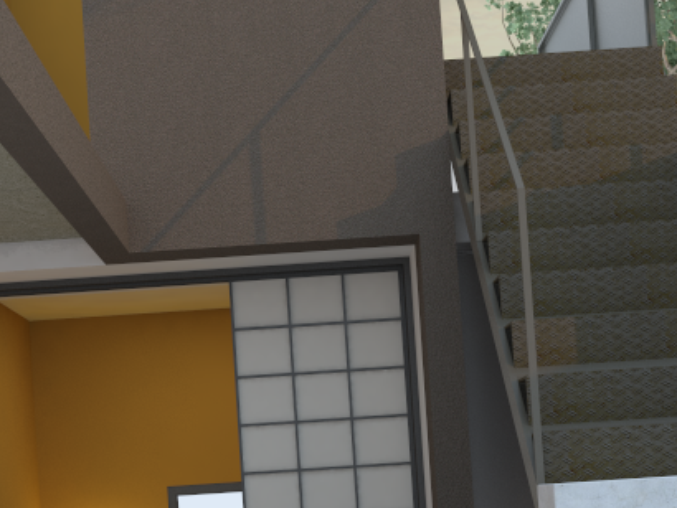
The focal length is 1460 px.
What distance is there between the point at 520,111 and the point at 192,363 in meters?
4.04

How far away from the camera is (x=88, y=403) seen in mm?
10470

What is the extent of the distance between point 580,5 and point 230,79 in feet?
10.7

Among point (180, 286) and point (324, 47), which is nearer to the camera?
point (324, 47)

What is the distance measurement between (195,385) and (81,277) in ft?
9.36

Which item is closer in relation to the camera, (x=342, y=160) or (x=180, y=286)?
(x=342, y=160)

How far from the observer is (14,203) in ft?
21.5

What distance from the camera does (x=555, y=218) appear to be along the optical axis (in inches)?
255

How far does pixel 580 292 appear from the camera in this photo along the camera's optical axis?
19.5ft

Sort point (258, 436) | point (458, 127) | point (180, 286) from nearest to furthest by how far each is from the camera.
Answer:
1. point (458, 127)
2. point (258, 436)
3. point (180, 286)

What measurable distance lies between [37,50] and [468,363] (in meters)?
4.87

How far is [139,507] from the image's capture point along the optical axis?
10.4m

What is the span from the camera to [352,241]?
7.27m

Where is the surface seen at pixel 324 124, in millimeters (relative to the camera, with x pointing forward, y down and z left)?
(7270, -622, 71)

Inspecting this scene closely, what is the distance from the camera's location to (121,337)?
34.6 ft

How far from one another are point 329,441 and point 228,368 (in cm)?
285

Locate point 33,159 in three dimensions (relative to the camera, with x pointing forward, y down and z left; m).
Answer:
(5.15, -0.33, 1.06)

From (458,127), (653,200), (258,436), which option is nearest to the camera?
(653,200)

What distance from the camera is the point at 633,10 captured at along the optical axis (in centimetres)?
829

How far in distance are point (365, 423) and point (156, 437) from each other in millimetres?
3044

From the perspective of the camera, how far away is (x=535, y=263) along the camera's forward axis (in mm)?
6207

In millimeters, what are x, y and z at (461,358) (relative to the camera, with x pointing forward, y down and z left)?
(7098, 510, -597)

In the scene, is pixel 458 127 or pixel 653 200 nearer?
pixel 653 200
